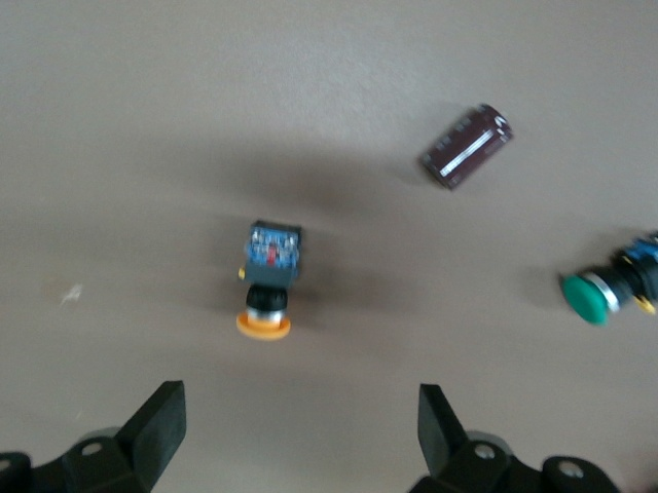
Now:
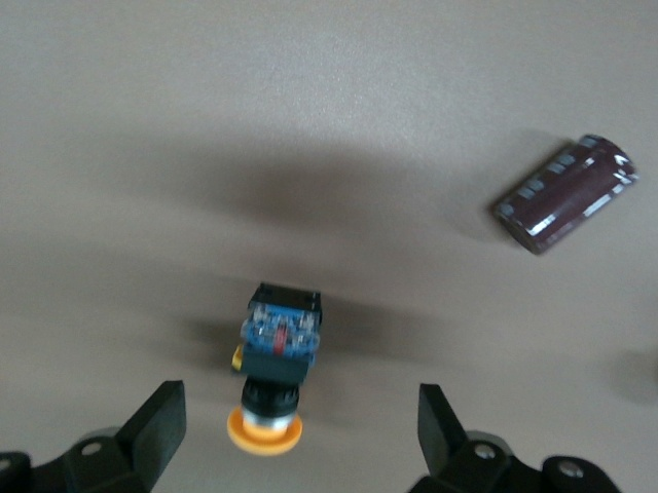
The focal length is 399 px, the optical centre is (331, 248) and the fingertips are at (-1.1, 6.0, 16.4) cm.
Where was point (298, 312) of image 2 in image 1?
[283, 234]
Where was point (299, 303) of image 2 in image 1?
[284, 229]
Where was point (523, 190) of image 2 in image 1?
[438, 144]
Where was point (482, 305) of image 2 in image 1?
[419, 232]
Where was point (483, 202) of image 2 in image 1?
[414, 155]
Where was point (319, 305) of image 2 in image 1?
[299, 231]
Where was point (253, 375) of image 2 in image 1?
[254, 282]
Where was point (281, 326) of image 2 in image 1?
[271, 244]
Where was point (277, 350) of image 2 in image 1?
[269, 262]
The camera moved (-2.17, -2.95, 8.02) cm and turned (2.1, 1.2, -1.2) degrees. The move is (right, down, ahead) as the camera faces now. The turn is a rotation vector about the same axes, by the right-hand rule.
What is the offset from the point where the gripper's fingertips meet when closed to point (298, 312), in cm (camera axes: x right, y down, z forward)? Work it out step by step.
Same point in image 1: (283, 234)
Lens distortion: small
Without the rotation = (283, 234) rotated by (-2.1, -1.2, 1.2) degrees = (275, 248)
Disparity in y = 248 - 312 = -64 px
Pixels from centre = 248 - 248 = 0 px
Depth = (focal length × move down - pixels from centre × move ahead) / disparity = (399 × (-2.95) - 0 × 8.02) / (-64) = (-1177.05 - 0) / (-64) = -1177.05 / (-64) = 18.4 cm
Right of the camera = (x - centre x) × depth / focal length = (298 - 331) × 18.4 / 399 = -1.5 cm
Down from the camera = (y - centre y) × depth / focal length = (312 - 248) × 18.4 / 399 = 3.0 cm
Offset = (right, down, depth) - fingertips = (-1.5, 3.0, 18.4) - (-1.1, 6.0, 16.4) = (-0.4, -3.0, 2.0) cm
If I closed now, would that point be between the fingertips? no
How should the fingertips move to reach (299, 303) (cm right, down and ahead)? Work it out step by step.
Same point in image 1: (284, 229)
Lens distortion: small
Without the rotation = (284, 229) rotated by (-2.1, -1.2, 1.2) degrees = (276, 243)
Disparity in y = 243 - 303 = -60 px
Pixels from centre = 243 - 248 = -5 px
Depth = (focal length × move down - pixels from centre × move ahead) / disparity = (399 × (-2.95) - (-5) × 8.02) / (-60) = (-1177.05 - (-40.1)) / (-60) = -1136.95 / (-60) = 18.9 cm
Right of the camera = (x - centre x) × depth / focal length = (299 - 331) × 18.9 / 399 = -1.5 cm
Down from the camera = (y - centre y) × depth / focal length = (303 - 248) × 18.9 / 399 = 2.6 cm
Offset = (right, down, depth) - fingertips = (-1.5, 2.6, 18.9) - (-1.1, 6.0, 16.4) = (-0.4, -3.4, 2.5) cm
If I closed now, would that point be between the fingertips? no
